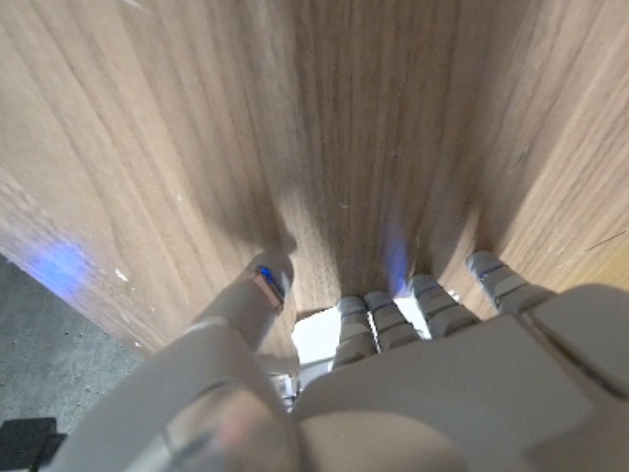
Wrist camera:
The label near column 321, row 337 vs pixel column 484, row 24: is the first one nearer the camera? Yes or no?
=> no
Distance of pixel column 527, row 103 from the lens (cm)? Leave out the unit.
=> 10.3
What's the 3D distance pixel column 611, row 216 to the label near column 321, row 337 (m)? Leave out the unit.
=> 0.139
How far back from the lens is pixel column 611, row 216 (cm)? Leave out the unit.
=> 13.8
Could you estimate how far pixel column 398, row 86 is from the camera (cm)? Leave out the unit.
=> 9.8
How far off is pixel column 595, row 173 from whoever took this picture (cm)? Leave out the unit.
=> 12.2
